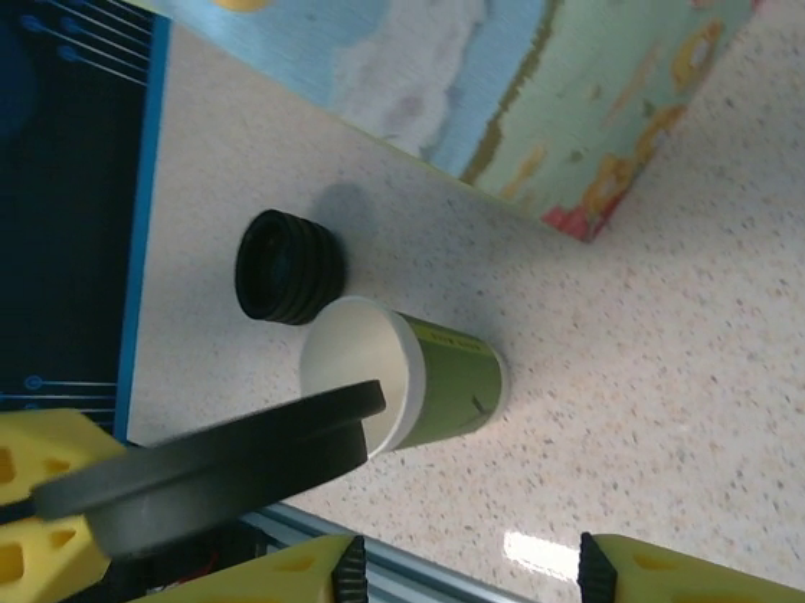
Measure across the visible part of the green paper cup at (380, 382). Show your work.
Actual size ≈ 11.9 cm
Edge pixels: (302, 354), (489, 421)
Apparent size = √((489 - 302)² + (421 - 354)²) = 199 px
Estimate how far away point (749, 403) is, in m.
0.28
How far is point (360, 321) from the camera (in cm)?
30.4
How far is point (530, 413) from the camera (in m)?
0.35
